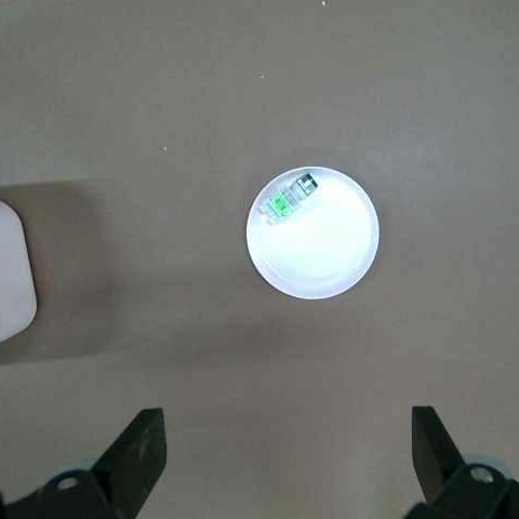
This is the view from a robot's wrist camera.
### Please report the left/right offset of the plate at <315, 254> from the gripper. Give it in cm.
right by 1.4

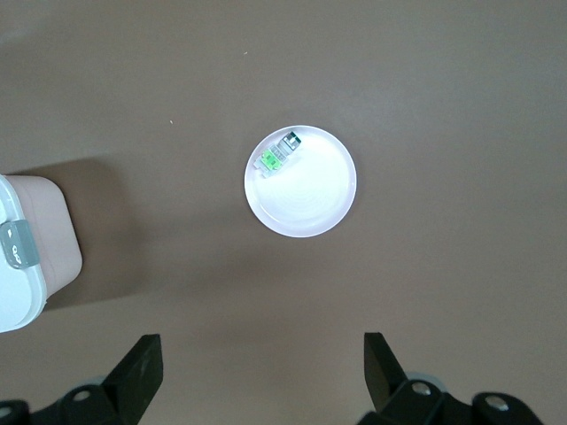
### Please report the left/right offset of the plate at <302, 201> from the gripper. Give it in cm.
right by 4.4

